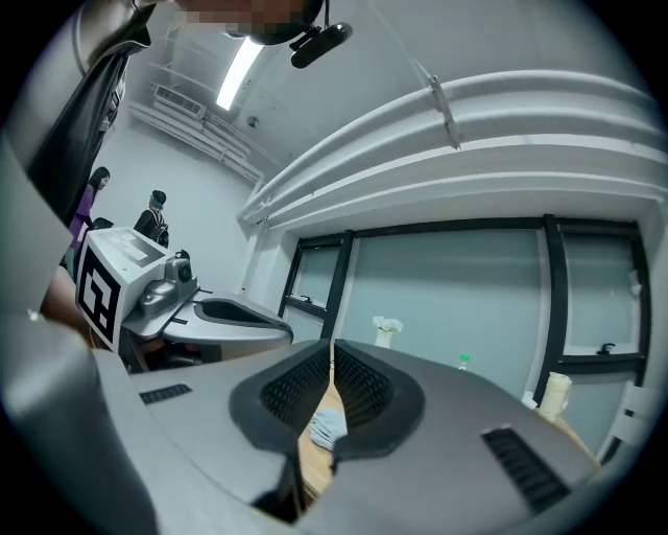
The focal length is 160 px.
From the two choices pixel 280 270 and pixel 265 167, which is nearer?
pixel 280 270

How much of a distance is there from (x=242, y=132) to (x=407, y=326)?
3.53 metres

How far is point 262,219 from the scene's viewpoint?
238.1 cm

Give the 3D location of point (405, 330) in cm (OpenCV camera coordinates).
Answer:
(53.2, 50.6, 106.5)

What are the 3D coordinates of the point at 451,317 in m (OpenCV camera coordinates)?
(0.793, 0.365, 0.888)

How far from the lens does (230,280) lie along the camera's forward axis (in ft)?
7.42

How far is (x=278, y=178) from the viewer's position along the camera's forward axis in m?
1.35

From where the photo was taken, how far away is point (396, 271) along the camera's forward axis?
1263 mm

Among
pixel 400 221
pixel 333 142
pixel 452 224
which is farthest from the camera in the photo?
pixel 400 221

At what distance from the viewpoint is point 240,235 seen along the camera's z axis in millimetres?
2422

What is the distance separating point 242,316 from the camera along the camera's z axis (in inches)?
5.56

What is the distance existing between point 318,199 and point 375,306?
119.8 cm

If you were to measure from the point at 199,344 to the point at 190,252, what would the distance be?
2.71m

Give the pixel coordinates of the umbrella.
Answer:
(326, 427)

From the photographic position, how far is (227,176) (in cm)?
212.6

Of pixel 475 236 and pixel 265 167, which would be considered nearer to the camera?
pixel 475 236

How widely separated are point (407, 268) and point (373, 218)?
511mm

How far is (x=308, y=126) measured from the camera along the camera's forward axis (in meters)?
1.82
